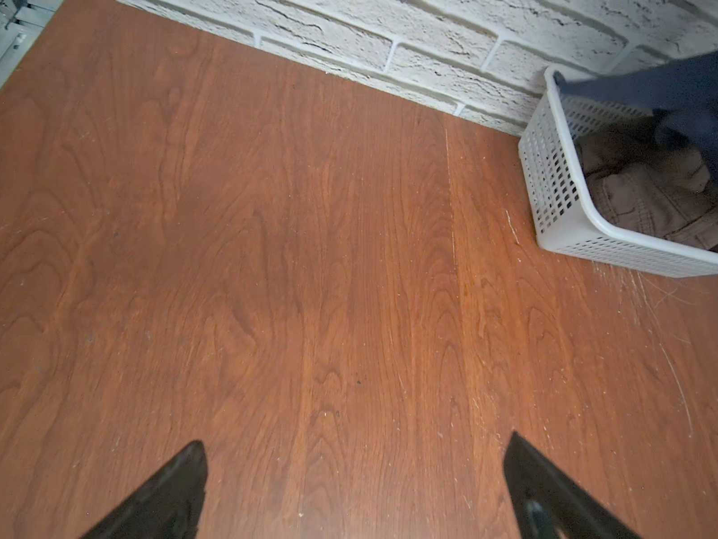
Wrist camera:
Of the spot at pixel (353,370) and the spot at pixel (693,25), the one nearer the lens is the spot at pixel (353,370).
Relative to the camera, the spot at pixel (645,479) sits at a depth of 14.0 inches.
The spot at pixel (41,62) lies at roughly 13.3 inches from the camera.
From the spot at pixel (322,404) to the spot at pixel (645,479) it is 15.8 inches.
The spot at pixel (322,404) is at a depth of 11.2 inches.
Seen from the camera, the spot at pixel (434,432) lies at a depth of 12.0 inches.
